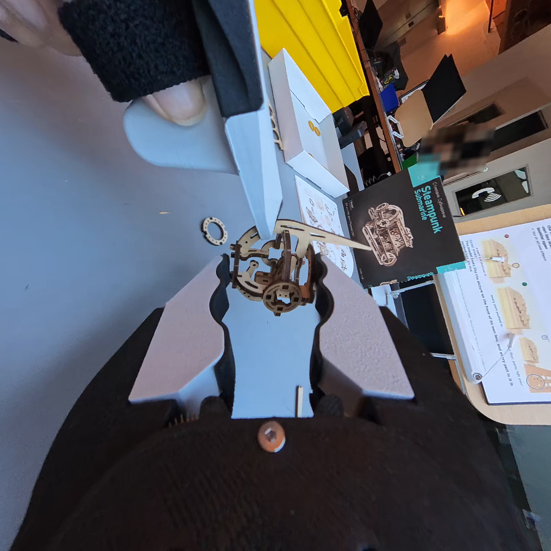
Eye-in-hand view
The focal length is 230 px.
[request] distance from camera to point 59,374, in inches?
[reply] Estimated at 4.4in.
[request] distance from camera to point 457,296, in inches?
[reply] Estimated at 16.2in.
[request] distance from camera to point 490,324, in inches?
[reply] Estimated at 15.4in.
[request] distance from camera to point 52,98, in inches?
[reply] Estimated at 5.4in.
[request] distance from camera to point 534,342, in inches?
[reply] Estimated at 14.5in.
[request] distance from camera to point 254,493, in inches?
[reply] Estimated at 1.7in.
